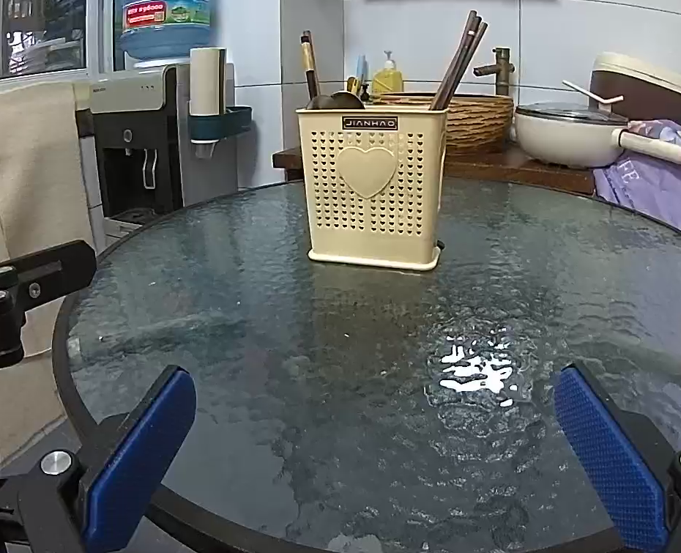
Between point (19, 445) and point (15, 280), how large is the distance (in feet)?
4.238

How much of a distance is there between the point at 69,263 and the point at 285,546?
0.481 feet

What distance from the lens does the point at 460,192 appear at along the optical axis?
71.8 cm

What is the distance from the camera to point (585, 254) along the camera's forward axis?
46.7 centimetres

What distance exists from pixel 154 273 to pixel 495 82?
46.08 inches

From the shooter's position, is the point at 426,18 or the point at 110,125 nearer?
the point at 110,125

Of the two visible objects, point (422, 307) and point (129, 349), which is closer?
point (129, 349)

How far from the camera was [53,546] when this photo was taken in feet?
0.173

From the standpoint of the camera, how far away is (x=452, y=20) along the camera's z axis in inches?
47.96

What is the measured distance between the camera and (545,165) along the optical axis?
0.935 metres

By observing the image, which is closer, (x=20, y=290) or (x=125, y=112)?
(x=20, y=290)

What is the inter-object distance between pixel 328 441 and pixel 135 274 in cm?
31.8

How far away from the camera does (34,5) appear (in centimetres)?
90.1

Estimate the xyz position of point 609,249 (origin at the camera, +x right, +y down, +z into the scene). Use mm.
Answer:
(325, -28, 478)

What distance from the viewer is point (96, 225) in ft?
3.906

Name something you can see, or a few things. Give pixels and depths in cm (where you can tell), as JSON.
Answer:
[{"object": "long handle", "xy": [310, 69], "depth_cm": 43.4}, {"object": "white pot", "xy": [564, 135], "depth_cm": 84.3}, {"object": "cream perforated utensil holder", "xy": [374, 193], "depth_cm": 42.5}, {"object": "round glass table", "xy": [594, 292]}]

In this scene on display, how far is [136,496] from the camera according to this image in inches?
3.14

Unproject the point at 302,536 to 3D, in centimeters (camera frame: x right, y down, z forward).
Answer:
(-1.9, 12.0, 18.4)
